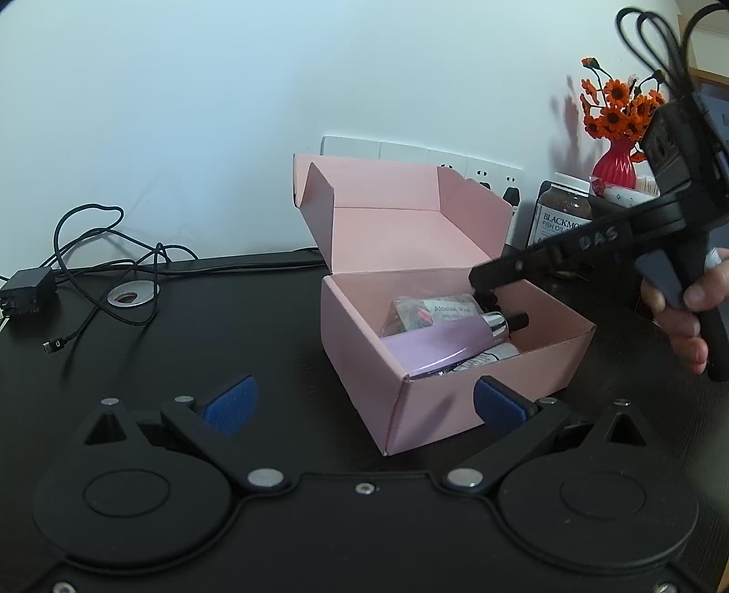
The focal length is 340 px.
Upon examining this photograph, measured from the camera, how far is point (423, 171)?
14.16 inches

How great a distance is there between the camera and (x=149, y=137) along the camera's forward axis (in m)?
0.316

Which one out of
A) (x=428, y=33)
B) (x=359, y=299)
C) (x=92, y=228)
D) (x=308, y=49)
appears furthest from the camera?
(x=428, y=33)

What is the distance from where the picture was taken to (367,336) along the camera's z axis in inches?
6.82

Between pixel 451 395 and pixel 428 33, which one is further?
pixel 428 33

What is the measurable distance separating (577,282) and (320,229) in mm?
466

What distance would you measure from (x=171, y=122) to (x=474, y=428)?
0.439 meters

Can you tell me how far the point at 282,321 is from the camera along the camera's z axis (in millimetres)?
289

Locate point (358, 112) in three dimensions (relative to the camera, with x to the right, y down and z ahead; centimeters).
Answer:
(-1.0, -25.6, 42.4)

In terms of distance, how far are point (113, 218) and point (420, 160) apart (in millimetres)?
443

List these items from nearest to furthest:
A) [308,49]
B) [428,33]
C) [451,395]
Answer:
1. [451,395]
2. [308,49]
3. [428,33]

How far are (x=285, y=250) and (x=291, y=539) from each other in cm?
44.2

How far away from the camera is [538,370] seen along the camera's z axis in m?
0.204

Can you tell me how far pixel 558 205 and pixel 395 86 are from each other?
0.305 m

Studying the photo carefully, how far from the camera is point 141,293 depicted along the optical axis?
289 millimetres

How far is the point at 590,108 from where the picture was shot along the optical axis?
0.568 meters

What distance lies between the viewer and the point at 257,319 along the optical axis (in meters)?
0.286

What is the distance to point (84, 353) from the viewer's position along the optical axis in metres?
0.197

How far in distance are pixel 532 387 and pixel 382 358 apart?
0.125 metres

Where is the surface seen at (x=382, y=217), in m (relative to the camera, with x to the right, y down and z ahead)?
(0.017, -0.077, 0.325)

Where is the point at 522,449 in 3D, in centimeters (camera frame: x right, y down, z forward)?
(3.5, 3.4, 6.4)

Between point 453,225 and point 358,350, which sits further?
point 453,225
